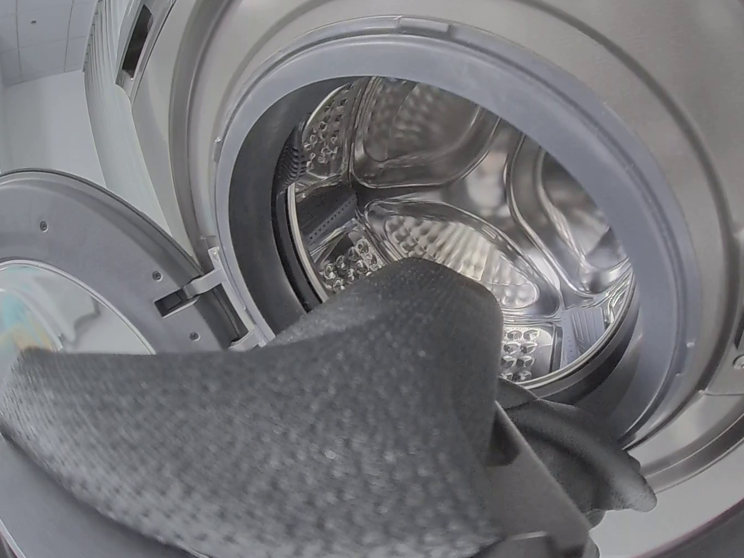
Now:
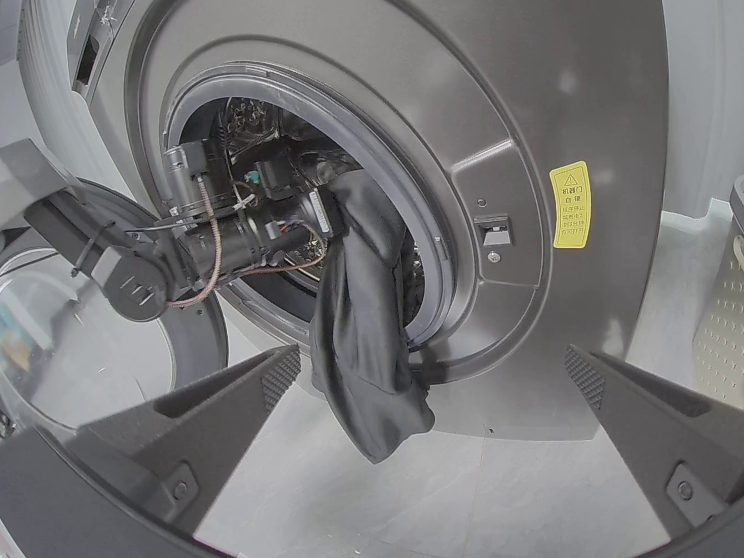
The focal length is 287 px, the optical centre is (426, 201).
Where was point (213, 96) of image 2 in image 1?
[315, 76]
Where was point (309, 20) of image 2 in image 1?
out of view
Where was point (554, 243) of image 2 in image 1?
out of view
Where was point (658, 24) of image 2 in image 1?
moved
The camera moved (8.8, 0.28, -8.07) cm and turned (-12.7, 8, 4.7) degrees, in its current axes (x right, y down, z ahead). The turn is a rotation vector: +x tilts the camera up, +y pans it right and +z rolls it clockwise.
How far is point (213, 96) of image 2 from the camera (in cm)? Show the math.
Same point in image 1: (315, 76)
Lens distortion: too large to triangulate
Depth by eye ≈ 17.7 cm
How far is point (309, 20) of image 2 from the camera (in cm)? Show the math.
Same point in image 1: out of view, so can't triangulate
Depth by eye ≈ 13.3 cm
